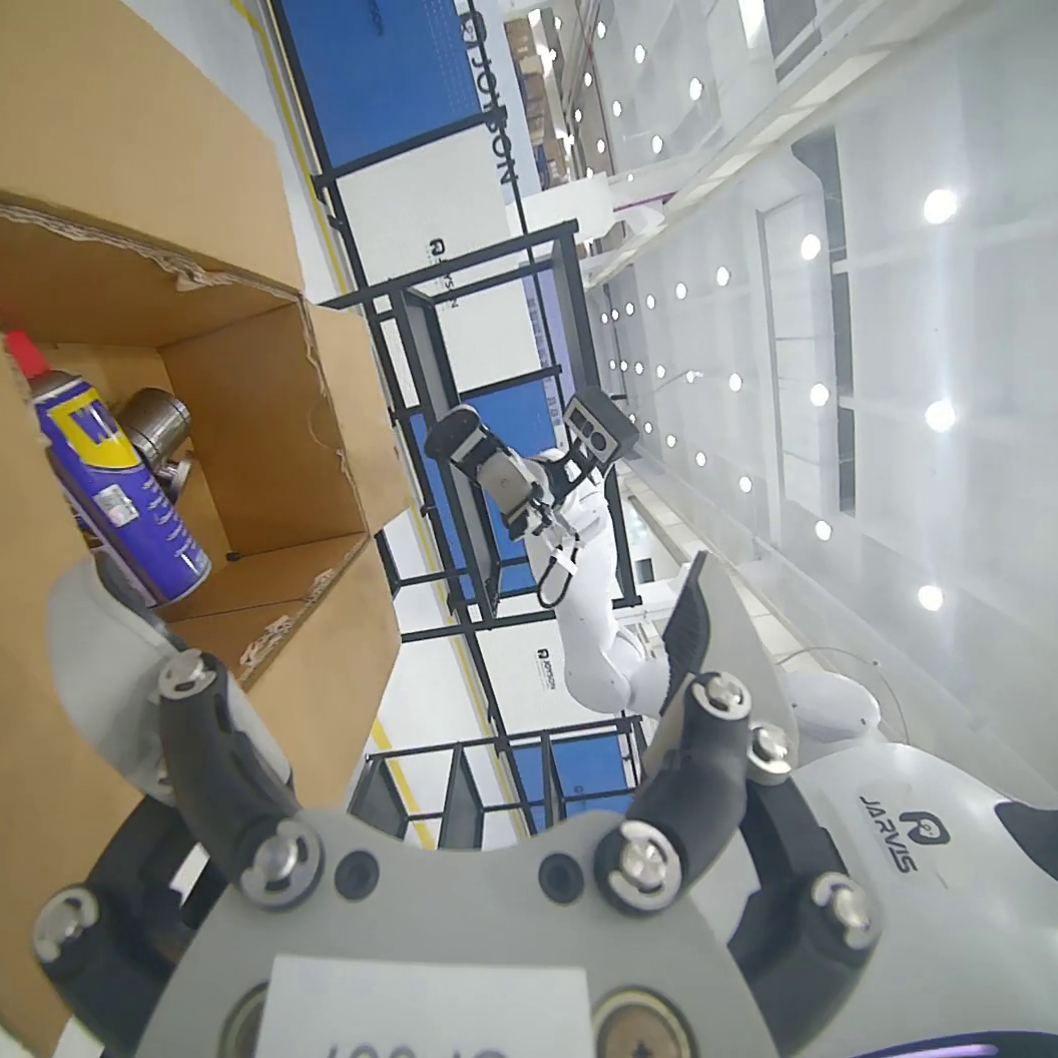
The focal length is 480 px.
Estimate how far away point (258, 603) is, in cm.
35.3
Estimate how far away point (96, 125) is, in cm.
19.5
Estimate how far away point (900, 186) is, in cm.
324.4
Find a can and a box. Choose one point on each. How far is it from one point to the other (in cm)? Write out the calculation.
Can: at (117, 497), depth ≈ 30.4 cm
Box: at (140, 247), depth ≈ 24.2 cm
Gap across the image ≈ 13.7 cm
Depth gap = 30.4 - 24.2 = 6.2 cm
Distance = √(gap across the image² + depth gap²) = √(13.7² + 6.2²) = 15.0 cm
